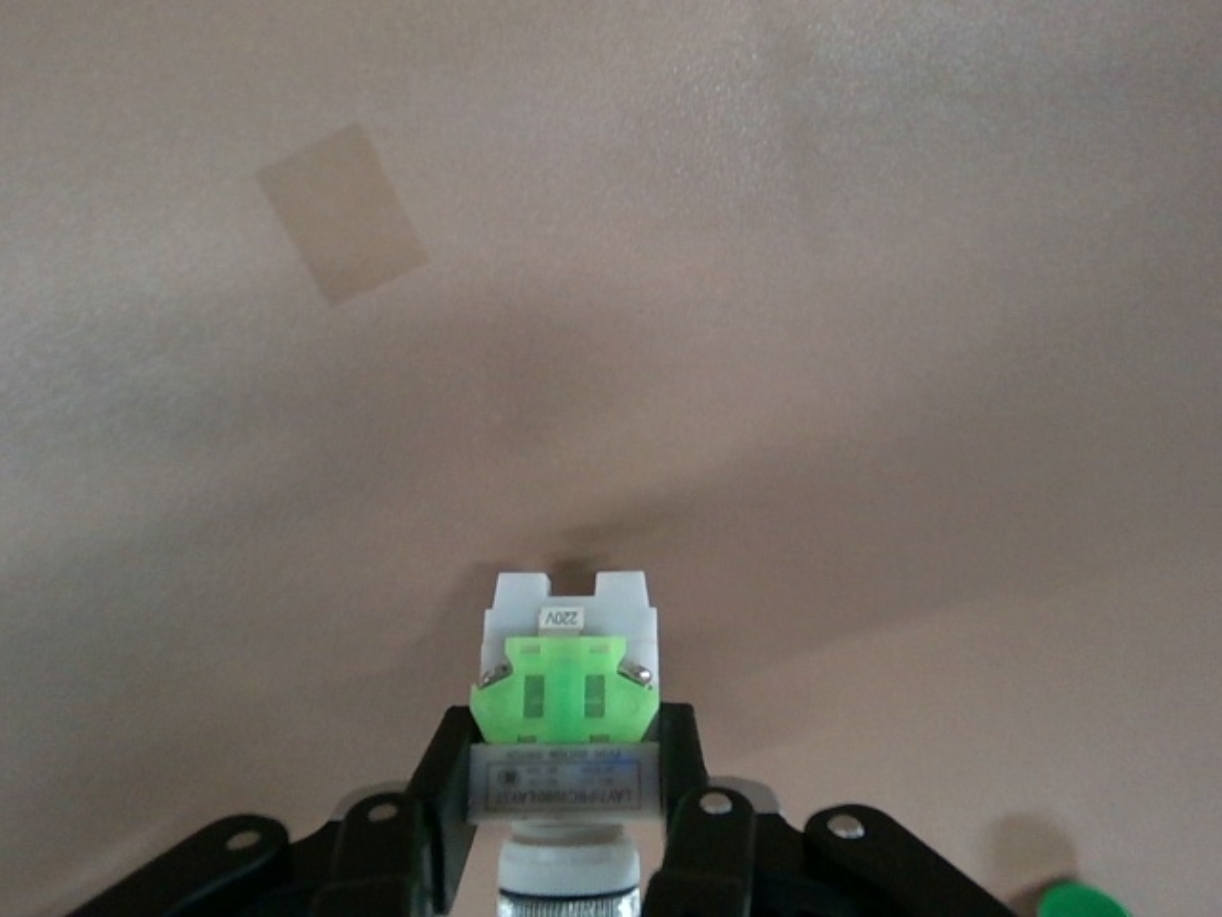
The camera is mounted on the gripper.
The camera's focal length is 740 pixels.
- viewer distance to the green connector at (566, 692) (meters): 0.15
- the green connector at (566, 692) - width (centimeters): 2
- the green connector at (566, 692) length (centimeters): 4
